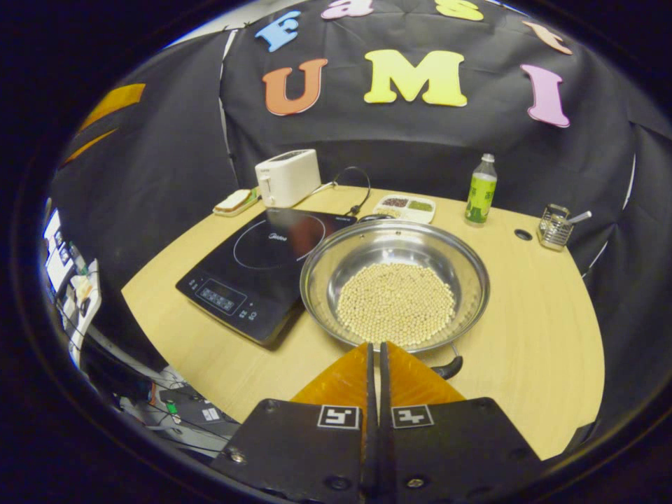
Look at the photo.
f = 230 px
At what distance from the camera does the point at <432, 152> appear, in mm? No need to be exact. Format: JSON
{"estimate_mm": 647}
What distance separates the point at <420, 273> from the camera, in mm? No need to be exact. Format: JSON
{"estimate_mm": 368}
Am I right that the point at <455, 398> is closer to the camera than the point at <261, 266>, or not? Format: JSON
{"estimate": true}
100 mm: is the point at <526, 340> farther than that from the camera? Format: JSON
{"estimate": true}
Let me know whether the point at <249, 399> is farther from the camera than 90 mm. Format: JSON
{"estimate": true}
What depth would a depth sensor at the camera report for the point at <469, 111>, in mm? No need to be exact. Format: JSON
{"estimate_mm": 495}
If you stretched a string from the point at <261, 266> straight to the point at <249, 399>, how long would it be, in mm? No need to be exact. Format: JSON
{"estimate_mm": 248}
